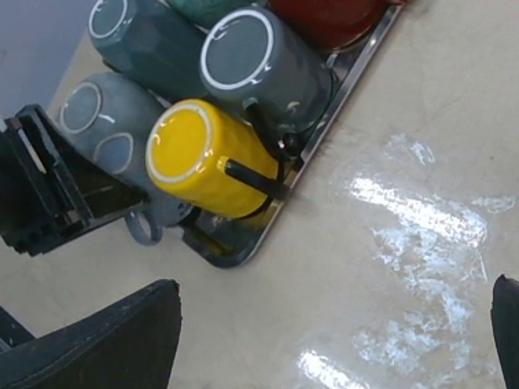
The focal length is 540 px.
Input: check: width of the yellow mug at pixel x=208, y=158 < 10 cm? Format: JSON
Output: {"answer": true}
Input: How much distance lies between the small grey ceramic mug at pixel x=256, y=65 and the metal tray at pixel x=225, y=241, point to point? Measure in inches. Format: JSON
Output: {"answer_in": 6.7}
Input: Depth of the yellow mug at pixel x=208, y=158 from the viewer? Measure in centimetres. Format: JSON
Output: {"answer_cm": 43.1}
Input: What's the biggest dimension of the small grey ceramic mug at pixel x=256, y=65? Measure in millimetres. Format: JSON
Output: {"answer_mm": 118}
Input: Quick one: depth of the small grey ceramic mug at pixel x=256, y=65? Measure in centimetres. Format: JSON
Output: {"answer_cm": 42.9}
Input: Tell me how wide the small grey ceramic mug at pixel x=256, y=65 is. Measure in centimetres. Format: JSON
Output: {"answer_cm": 8.3}
